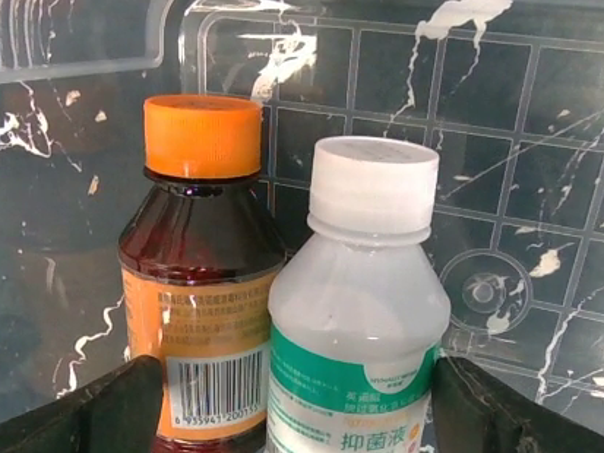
If the orange cap at [202, 139] is moved to line up with the still gripper, must that move be to the right? Return a boolean. Answer: true
Work out the camera-relative left/right, up/down and forward/back move that takes the green label at [334, 374] to the spot where the orange cap at [202, 139] is. Measure in meters. Positive means right and down and forward. Answer: -0.030, -0.054, -0.002
